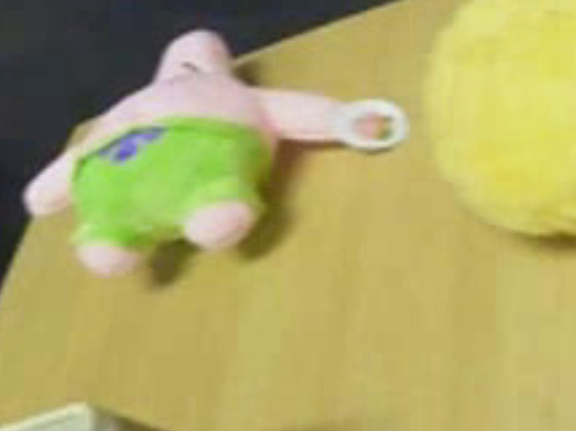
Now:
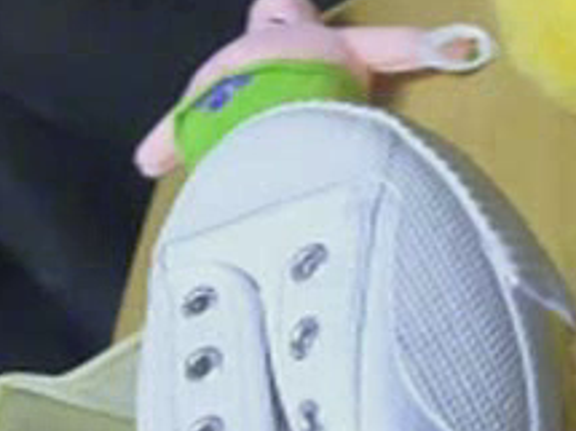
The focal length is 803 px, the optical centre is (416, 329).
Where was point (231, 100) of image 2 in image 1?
[138, 153]
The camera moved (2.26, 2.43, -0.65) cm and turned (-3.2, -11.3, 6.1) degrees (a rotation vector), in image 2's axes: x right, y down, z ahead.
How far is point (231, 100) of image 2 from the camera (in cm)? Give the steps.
In image 1: (138, 153)
Lens distortion: too large to triangulate
Estimated depth ≈ 48.1 cm
